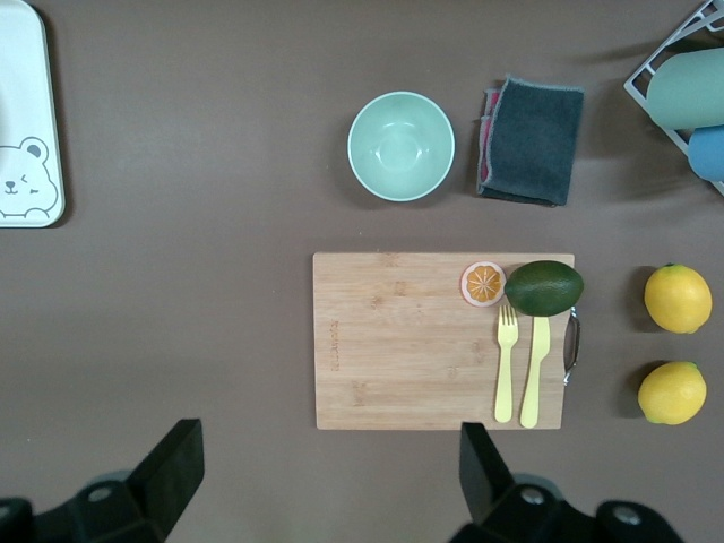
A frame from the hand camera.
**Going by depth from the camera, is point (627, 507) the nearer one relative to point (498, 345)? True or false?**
True.

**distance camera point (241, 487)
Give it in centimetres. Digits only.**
62

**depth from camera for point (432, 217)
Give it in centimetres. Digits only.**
56

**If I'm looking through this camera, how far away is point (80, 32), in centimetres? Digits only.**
53

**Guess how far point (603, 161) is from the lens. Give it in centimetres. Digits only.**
54

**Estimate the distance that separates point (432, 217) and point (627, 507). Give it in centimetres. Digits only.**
48

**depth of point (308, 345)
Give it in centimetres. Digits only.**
58

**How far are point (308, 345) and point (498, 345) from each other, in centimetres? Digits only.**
25

